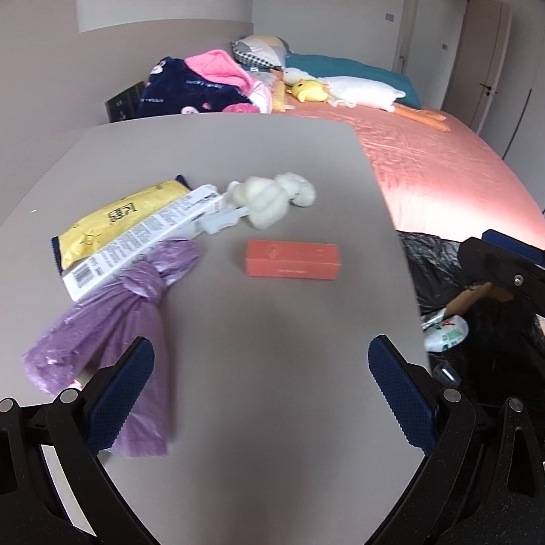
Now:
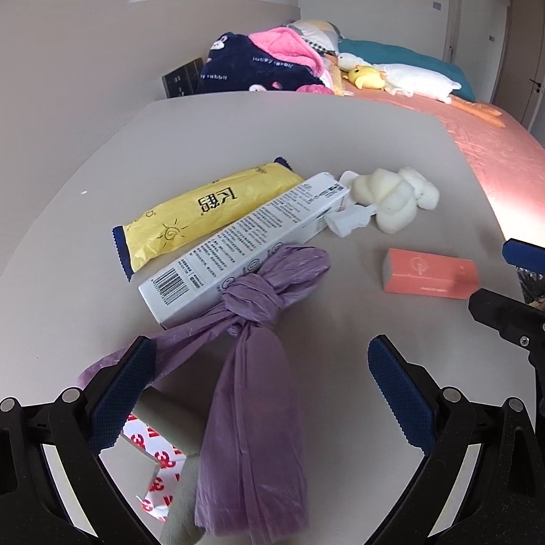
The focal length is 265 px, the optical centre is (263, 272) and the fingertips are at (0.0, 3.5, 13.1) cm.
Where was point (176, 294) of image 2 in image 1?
[86, 280]
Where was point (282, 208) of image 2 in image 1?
[165, 215]
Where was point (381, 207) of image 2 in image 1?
[251, 208]
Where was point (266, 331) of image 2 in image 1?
[151, 305]
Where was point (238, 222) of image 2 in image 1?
[132, 228]
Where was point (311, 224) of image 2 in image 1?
[188, 225]
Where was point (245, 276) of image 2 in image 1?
[136, 264]
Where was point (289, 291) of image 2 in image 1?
[170, 274]
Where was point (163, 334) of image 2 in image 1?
[75, 307]
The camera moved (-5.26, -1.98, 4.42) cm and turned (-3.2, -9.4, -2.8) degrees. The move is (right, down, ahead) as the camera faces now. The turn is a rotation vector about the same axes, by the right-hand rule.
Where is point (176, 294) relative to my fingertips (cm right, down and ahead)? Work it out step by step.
In image 1: (86, 280)
Lens distortion: noticeable, but triangulation still works here
With the camera's turn undone = (86, 280) rotated by (3.2, 9.4, 2.8) degrees = (143, 258)
Parallax in y = 258 - 294 = -36 px
Pixels from centre = 258 - 272 = -14 px
Depth = (focal length * move down - pixels from centre * move ahead) / parallax = (265 * (-1.98) - (-14) * 4.42) / (-36) = (-524.7 - (-61.88)) / (-36) = -462.82 / (-36) = 12.9 cm
Right of the camera ~ -4.4 cm
Down from the camera ~ 1.1 cm
From the fingertips = (right, down, depth) - fingertips = (-4.4, 1.1, 12.9) - (0.0, 3.5, 13.1) = (-4.4, -2.4, -0.2) cm
Would the fingertips close on that exact spot? no
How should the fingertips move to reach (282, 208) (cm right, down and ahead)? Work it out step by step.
In image 1: (165, 215)
Lens distortion: too large to triangulate
Depth by eye ~ 15.5 cm
Right of the camera = (x - centre x) * depth / focal length = (282 - 263) * 15.5 / 265 = 1.1 cm
Down from the camera = (y - centre y) * depth / focal length = (208 - 272) * 15.5 / 265 = -3.7 cm
From the fingertips = (right, down, depth) - fingertips = (1.1, -3.7, 15.5) - (0.0, 3.5, 13.1) = (1.1, -7.2, 2.4) cm
Would the fingertips close on that exact spot? no
